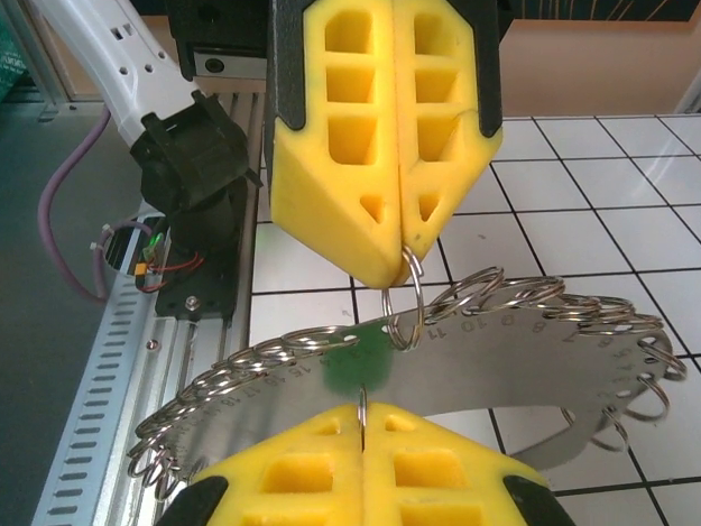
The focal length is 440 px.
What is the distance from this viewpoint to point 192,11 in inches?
4.86

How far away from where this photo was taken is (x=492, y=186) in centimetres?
55.1

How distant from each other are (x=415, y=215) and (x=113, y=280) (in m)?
0.422

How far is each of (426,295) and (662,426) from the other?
0.723ft

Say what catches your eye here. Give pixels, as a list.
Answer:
- keyring (417, 326)

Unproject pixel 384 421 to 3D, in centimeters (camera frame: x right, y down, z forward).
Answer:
(0.6, 2.9, 8.2)

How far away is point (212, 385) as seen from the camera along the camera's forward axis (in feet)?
0.370

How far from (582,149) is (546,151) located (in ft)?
0.178

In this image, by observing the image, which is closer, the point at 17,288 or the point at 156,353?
the point at 156,353

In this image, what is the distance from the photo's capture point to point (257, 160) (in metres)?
0.565

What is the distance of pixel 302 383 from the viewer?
113 millimetres

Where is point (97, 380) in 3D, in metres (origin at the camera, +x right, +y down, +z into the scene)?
(-0.210, 0.098, 0.364)

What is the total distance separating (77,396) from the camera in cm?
35.5

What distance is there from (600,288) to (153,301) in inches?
17.43

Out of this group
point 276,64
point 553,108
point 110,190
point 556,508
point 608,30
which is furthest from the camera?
point 553,108

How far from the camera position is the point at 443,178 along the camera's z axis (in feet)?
0.310

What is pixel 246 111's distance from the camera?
2.113ft

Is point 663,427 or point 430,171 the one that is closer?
point 430,171
